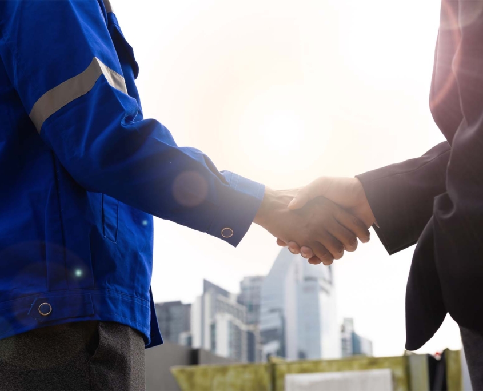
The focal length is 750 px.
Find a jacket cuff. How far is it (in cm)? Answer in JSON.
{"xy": [387, 211], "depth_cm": 129.9}
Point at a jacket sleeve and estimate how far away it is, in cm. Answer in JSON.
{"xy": [405, 196], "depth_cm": 129.2}
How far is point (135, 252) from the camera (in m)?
1.15
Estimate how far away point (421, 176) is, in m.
1.31
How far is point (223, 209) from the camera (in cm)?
120.1
